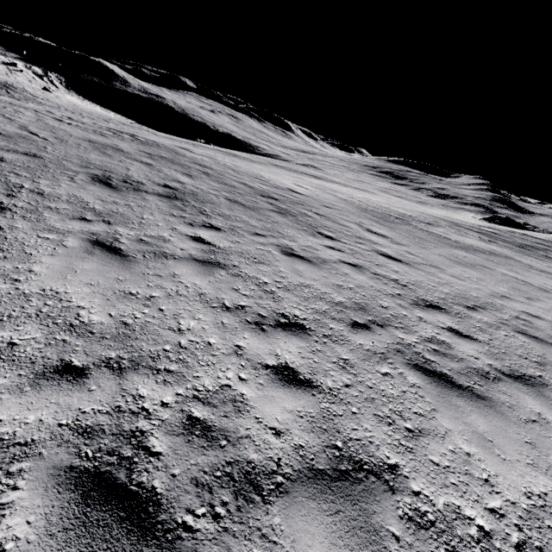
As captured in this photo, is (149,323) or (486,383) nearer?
(149,323)

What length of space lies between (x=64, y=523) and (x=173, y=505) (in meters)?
0.65

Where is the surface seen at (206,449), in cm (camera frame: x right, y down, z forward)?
(-59, 147, 234)

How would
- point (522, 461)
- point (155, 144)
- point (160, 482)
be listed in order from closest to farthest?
point (160, 482)
point (522, 461)
point (155, 144)

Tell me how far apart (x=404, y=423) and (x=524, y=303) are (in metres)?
8.42

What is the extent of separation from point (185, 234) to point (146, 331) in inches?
138

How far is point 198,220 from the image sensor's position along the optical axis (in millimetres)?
7465

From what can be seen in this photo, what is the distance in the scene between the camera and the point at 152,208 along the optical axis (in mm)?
7242

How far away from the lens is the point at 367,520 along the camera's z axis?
2.18m

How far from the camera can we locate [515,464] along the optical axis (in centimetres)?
300

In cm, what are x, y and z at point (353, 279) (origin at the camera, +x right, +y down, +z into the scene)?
(186, 9, 665)

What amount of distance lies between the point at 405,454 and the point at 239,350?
6.88ft

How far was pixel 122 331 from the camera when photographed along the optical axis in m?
3.26

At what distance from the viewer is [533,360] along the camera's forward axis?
17.3ft

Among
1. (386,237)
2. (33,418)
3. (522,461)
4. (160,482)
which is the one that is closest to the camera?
(160,482)

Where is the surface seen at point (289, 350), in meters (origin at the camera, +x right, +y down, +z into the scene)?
(0.18, 1.02, 3.76)

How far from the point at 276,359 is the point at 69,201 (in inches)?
235

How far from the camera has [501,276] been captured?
11180mm

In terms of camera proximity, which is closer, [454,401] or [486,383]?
[454,401]

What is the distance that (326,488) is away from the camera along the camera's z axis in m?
2.31

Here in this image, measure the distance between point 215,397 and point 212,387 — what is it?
12cm

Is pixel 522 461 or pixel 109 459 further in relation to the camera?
pixel 522 461

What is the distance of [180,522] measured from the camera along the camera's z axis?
6.17 feet
